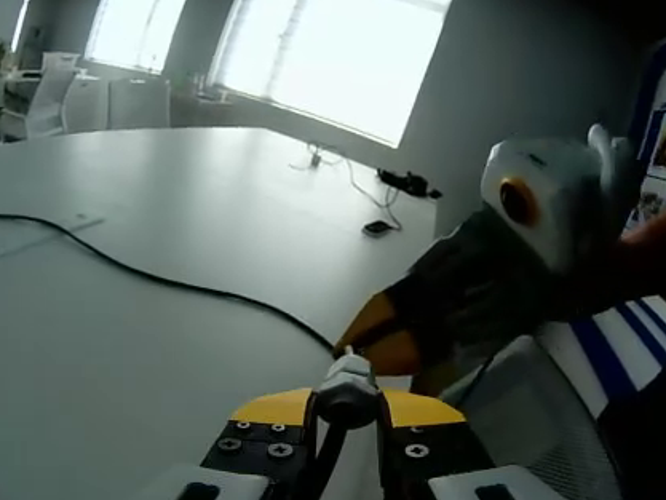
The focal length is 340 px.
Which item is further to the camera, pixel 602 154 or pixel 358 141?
pixel 358 141

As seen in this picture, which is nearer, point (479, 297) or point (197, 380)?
point (479, 297)

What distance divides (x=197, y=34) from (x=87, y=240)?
336.9 centimetres

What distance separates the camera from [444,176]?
2.276 metres

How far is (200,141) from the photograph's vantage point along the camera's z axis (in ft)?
4.190

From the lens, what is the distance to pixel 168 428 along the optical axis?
0.253 m

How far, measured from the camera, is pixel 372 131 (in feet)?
8.174

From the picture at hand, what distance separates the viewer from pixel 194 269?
49.5 cm

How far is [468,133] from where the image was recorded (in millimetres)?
2123

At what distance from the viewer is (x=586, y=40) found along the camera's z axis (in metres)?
1.541

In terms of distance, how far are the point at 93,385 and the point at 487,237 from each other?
1.213 feet

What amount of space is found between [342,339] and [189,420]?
7.49 inches

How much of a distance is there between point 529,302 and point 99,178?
2.786 feet

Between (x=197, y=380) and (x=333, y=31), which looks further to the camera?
(x=333, y=31)

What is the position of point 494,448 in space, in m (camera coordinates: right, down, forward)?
(0.155, 0.196, 0.261)

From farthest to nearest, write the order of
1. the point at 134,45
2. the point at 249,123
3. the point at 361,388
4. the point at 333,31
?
the point at 134,45 → the point at 249,123 → the point at 333,31 → the point at 361,388

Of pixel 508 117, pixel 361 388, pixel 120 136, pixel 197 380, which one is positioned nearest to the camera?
pixel 361 388

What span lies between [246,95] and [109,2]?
11.083ft

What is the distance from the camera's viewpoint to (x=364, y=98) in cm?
243.6

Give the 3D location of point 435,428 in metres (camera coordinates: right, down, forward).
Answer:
(0.028, 0.051, 0.082)

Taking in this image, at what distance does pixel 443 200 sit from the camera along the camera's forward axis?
2.327m

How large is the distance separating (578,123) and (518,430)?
2.398 metres

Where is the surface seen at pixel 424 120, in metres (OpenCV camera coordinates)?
(0.649, -0.927, 2.229)
